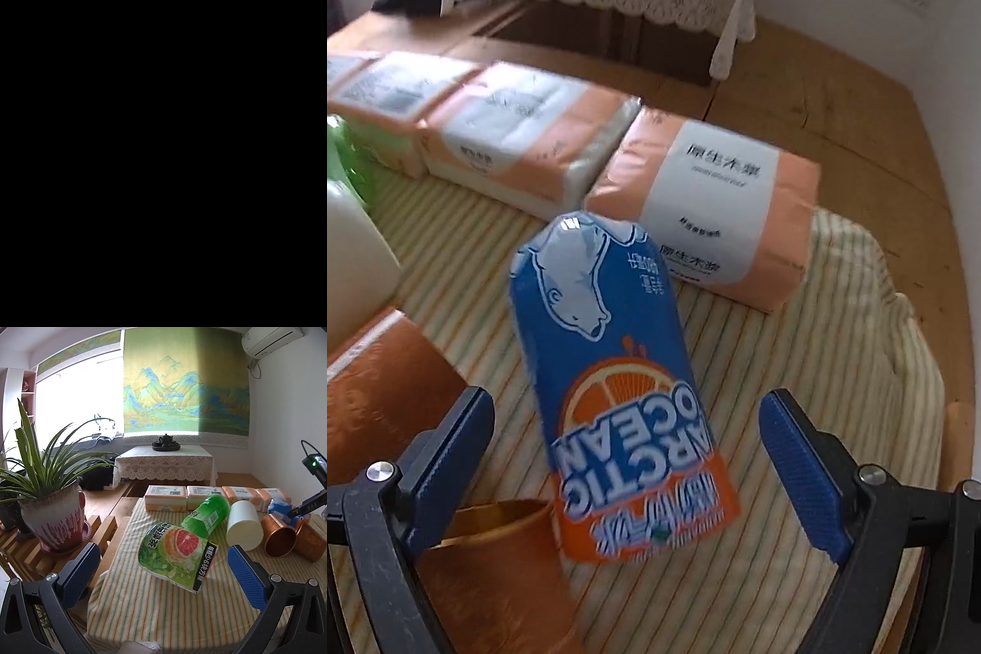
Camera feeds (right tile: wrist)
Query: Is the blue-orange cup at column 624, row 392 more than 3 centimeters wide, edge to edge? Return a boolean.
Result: true
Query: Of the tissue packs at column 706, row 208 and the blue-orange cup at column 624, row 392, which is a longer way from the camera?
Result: the tissue packs
